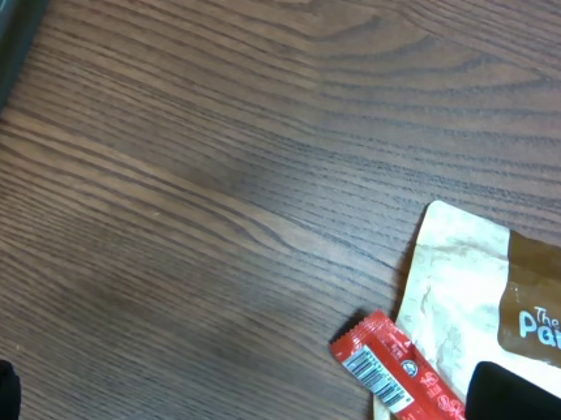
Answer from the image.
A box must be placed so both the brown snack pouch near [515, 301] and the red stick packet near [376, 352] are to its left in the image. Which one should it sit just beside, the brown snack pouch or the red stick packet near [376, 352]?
the brown snack pouch

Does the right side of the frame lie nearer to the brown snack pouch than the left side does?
yes

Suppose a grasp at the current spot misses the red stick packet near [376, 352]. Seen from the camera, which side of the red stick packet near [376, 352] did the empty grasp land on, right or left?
left

